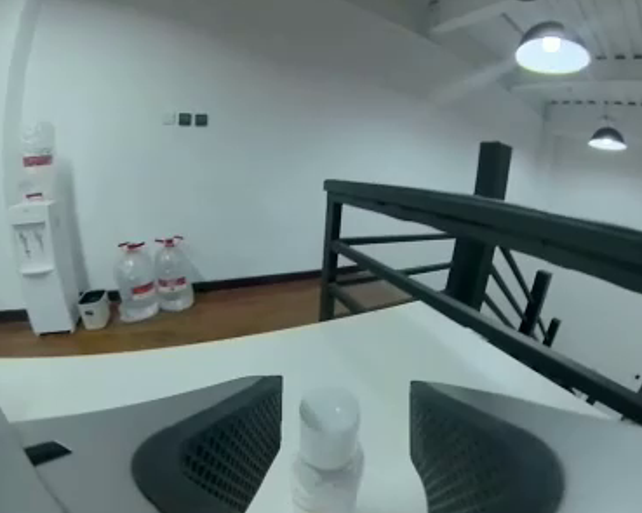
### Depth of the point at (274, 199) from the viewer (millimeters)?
Its depth is about 2233 millimeters.

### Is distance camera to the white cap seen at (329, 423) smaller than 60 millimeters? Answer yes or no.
No

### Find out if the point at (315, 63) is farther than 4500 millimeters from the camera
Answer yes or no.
No

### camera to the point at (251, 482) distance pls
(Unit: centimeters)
It's 7.0 centimeters away.

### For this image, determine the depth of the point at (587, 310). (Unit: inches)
Close to 123.4 inches.

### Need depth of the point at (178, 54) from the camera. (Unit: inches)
It's about 62.3 inches away.

